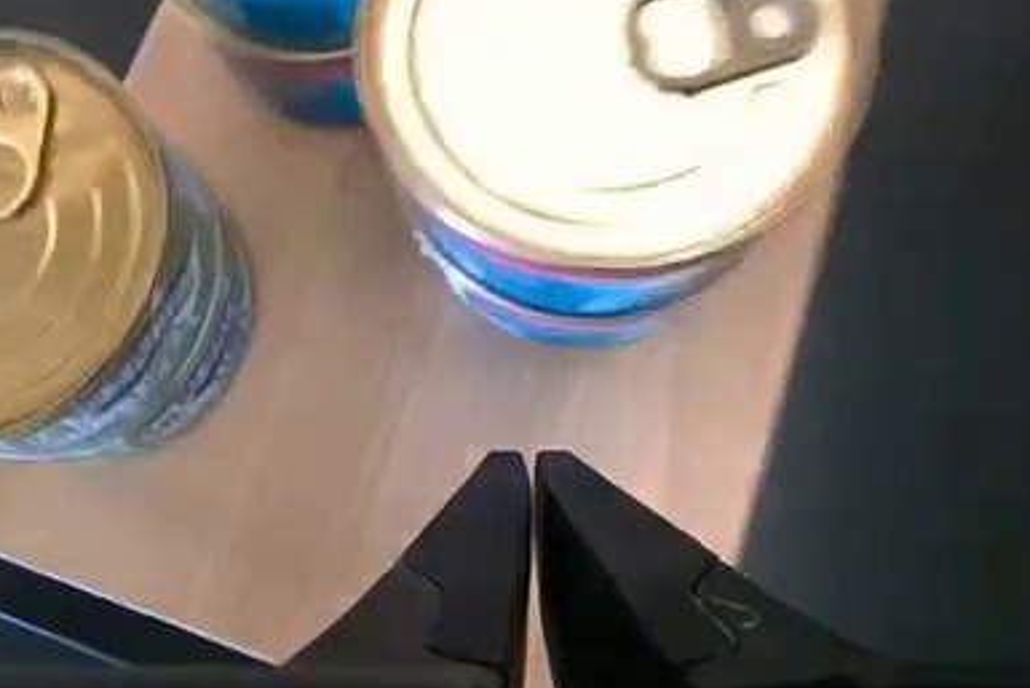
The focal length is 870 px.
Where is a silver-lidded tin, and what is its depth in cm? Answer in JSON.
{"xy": [613, 95], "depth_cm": 14.9}
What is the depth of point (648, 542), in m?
0.078
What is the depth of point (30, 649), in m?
0.226
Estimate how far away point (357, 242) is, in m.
0.235
